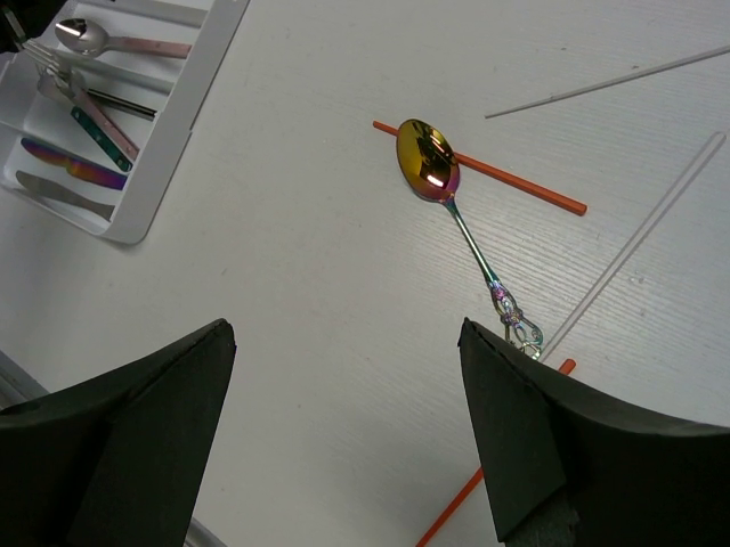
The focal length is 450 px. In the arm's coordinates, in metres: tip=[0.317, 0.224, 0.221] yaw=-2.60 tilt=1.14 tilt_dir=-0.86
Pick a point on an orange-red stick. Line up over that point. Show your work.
Orange-red stick: at (564, 202)
Spot straight below the gripper: (449, 359)
Offset right in the image ≈ 0.089 m
Offset up in the image ≈ 0.111 m
Image right, in the arm's axes = (cos(yaw), sin(yaw)) = (cos(-2.60), sin(-2.60)) = (-0.857, -0.516)
Image up, in the arm's axes = (-sin(yaw), cos(yaw)) = (0.516, -0.857)
Move = offset right × image right + offset up × image up = 0.089 × (-0.857, -0.516) + 0.111 × (0.516, -0.857) = (-0.019, -0.141) m
Target = tip + move = (0.317, 0.224) + (-0.019, -0.141) = (0.298, 0.083) m
Distance to move = √((-0.019)² + (-0.141)²) = 0.142 m
Lined up to begin with (within 0.02 m)? 0.142 ≥ 0.02, so no
